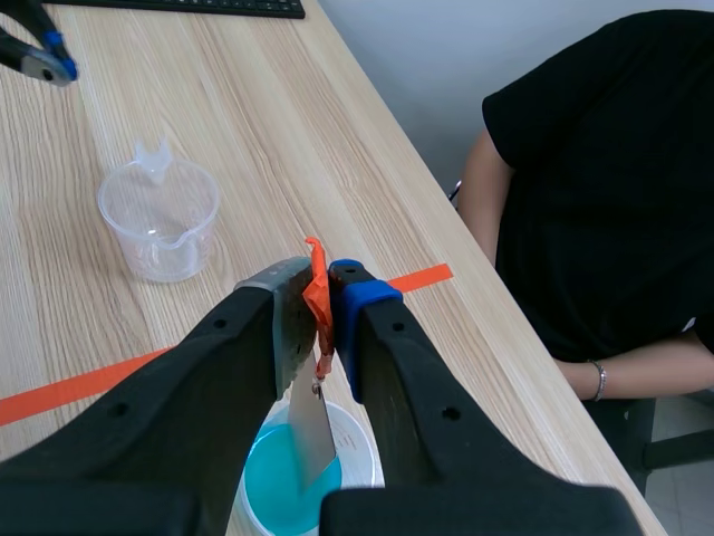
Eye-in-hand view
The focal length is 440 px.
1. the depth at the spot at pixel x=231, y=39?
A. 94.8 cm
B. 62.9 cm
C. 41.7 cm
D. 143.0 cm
B
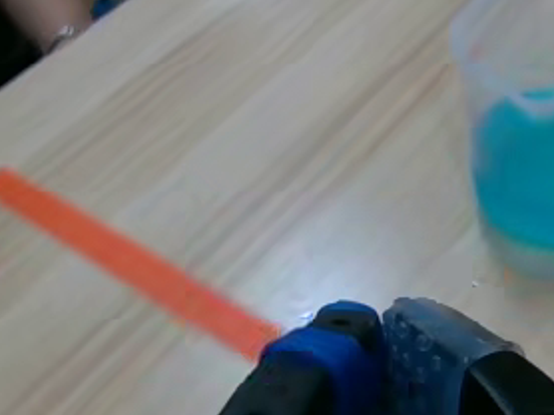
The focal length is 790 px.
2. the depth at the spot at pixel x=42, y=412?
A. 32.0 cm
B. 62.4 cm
A
